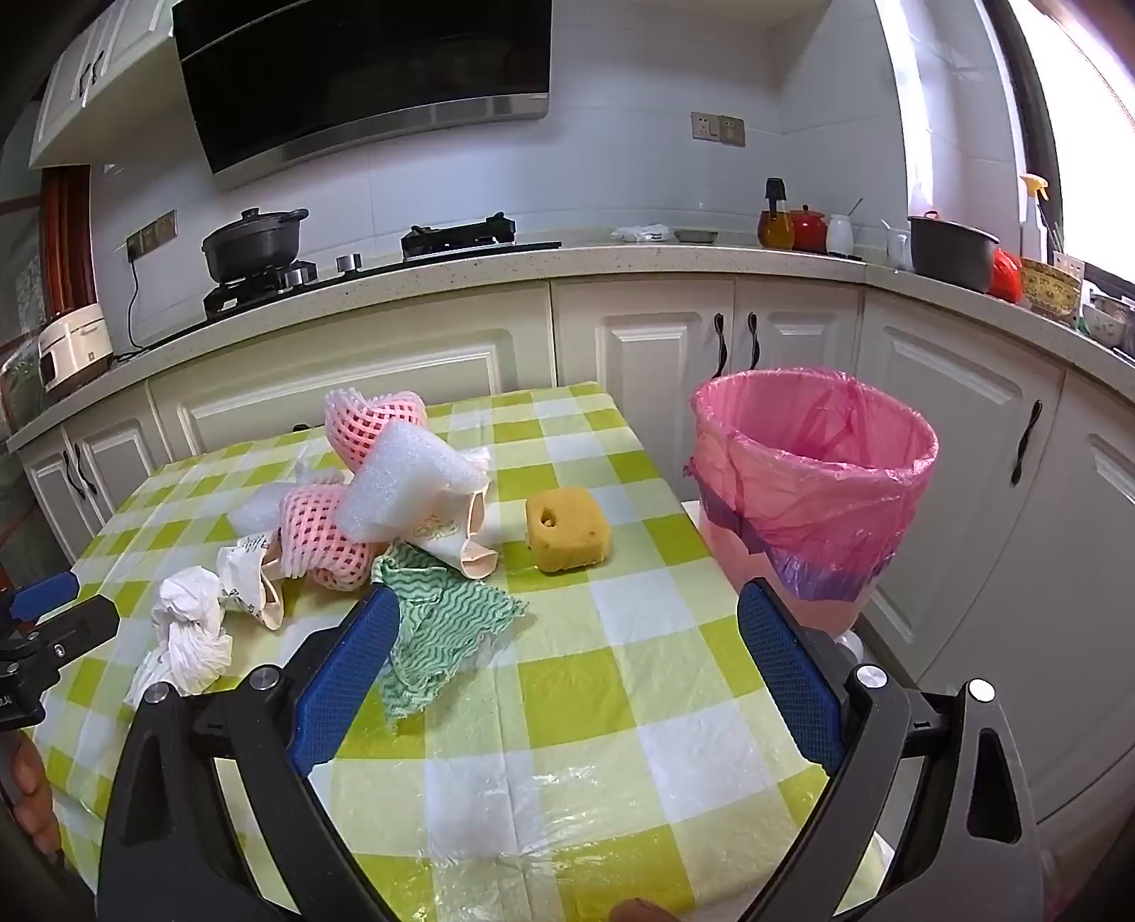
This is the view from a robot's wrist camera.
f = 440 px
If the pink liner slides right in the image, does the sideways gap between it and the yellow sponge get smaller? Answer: No
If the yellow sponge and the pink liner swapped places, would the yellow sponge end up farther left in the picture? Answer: No
